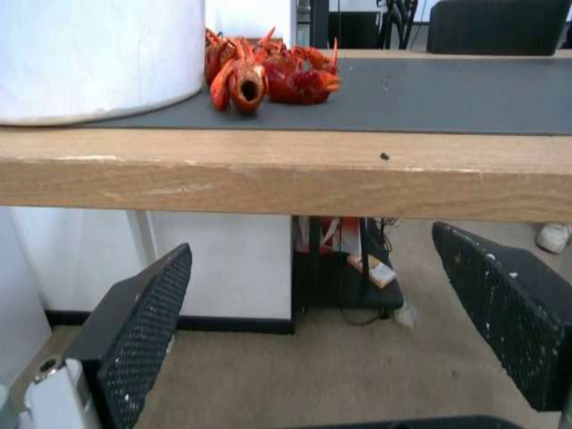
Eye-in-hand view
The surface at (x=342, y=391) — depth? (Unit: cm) Approximately 92.6cm.
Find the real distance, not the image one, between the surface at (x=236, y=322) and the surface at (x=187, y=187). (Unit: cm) Somewhere around 99.6cm.
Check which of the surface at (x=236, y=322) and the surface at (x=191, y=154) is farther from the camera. I'd go with the surface at (x=236, y=322).
